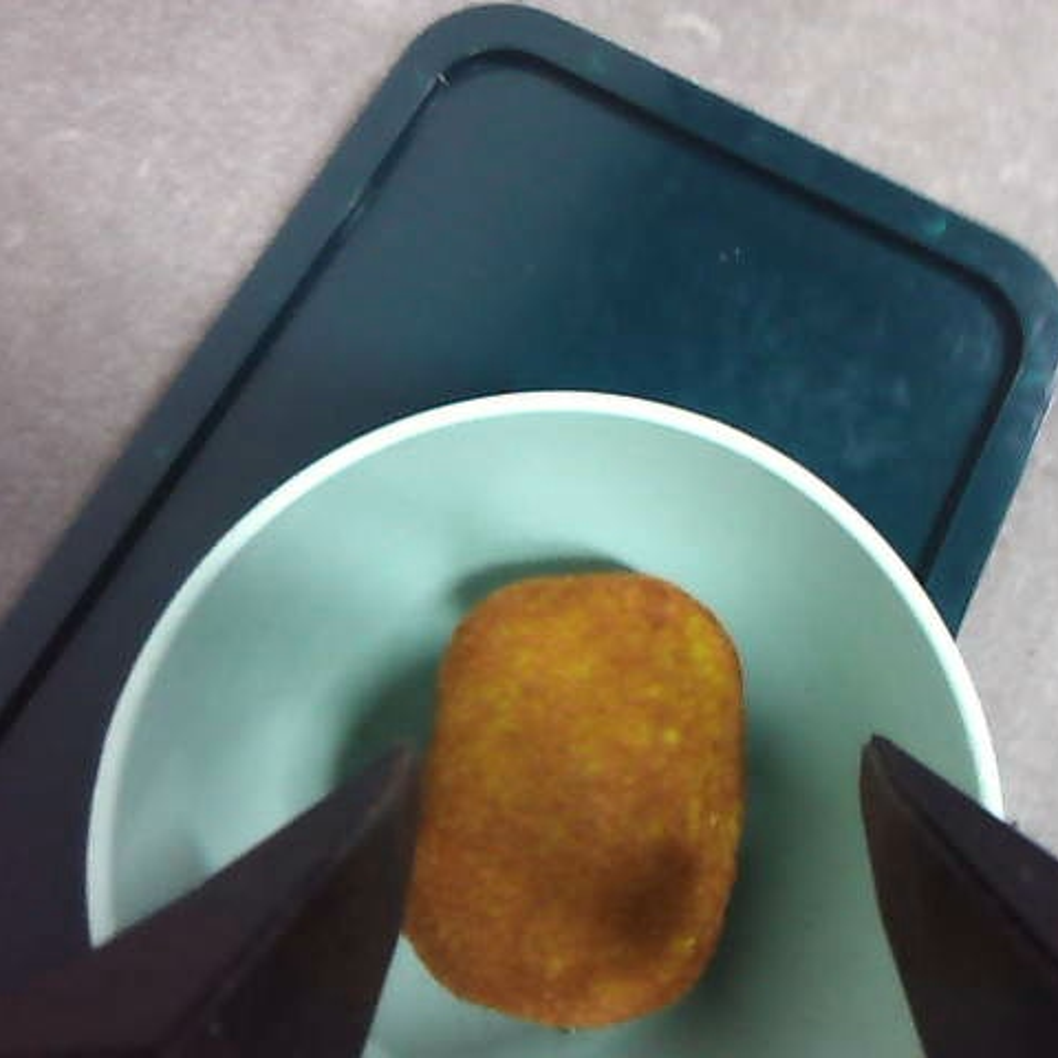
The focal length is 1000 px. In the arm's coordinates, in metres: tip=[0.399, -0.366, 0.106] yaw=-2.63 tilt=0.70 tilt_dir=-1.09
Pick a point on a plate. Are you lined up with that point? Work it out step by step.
Plate: at (805, 640)
Spot straight below the gripper: (648, 789)
Gap right in the picture ≈ 0.026 m
Gap up in the picture ≈ 0.024 m
Picture right, in the arm's axes = (cos(yaw), sin(yaw)) = (cos(-2.63), sin(-2.63)) = (-0.872, -0.490)
Picture up, in the arm's axes = (-sin(yaw), cos(yaw)) = (0.490, -0.872)
Move = gap right · picture right + gap up · picture up = 0.026 · (-0.872, -0.490) + 0.024 · (0.490, -0.872) = (-0.011, -0.034) m
Goal = tip + move = (0.399, -0.366) + (-0.011, -0.034) = (0.388, -0.400) m
Length of the move = √((-0.011)² + (-0.034)²) = 0.036 m
Lined up (within 0.02 m)? 0.036 ≥ 0.02, so no
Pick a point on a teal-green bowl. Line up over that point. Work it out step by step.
Teal-green bowl: at (256, 686)
Spot straight below the gripper: (648, 789)
Gap right in the picture ≈ -0.061 m
Gap up in the picture ≈ 0.017 m
Picture right, in the arm's axes = (cos(yaw), sin(yaw)) = (cos(-2.63), sin(-2.63)) = (-0.872, -0.490)
Picture up, in the arm's axes = (-sin(yaw), cos(yaw)) = (0.490, -0.872)
Move = gap right · picture right + gap up · picture up = -0.061 · (-0.872, -0.490) + 0.017 · (0.490, -0.872) = (0.062, 0.015) m
Goal = tip + move = (0.399, -0.366) + (0.062, 0.015) = (0.461, -0.351) m
Length of the move = √(0.062² + 0.015²) = 0.064 m
Lined up to begin with (within 0.02 m)? 0.064 ≥ 0.02, so no
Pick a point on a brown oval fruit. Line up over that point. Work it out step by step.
Brown oval fruit: at (578, 823)
Spot straight below the gripper: (648, 789)
Gap right in the picture ≈ -0.011 m
Gap up in the picture ≈ -0.004 m
Picture right, in the arm's axes = (cos(yaw), sin(yaw)) = (cos(-2.63), sin(-2.63)) = (-0.872, -0.490)
Picture up, in the arm's axes = (-sin(yaw), cos(yaw)) = (0.490, -0.872)
Move = gap right · picture right + gap up · picture up = -0.011 · (-0.872, -0.490) + (-0.004) · (0.490, -0.872) = (0.008, 0.009) m
Goal = tip + move = (0.399, -0.366) + (0.008, 0.009) = (0.407, -0.357) m
Length of the move = √(0.008² + 0.009²) = 0.012 m
Lined up to begin with (within 0.02 m)? 0.012 < 0.02, so yes
